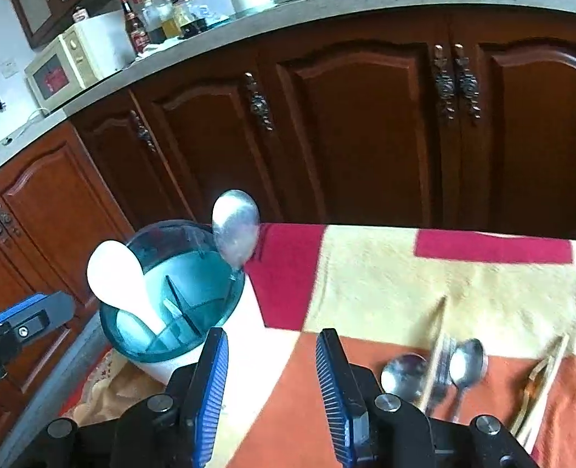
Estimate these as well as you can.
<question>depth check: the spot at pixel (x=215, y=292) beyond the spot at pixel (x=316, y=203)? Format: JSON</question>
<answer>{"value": false}</answer>
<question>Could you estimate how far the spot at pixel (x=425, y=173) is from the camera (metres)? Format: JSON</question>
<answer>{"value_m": 0.682}</answer>
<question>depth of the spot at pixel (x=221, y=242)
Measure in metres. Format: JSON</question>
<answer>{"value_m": 0.224}</answer>
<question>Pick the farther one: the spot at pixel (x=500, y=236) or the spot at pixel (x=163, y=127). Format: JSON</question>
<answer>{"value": "spot at pixel (x=163, y=127)"}</answer>
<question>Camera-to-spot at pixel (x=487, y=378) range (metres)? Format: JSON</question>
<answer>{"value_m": 0.229}</answer>
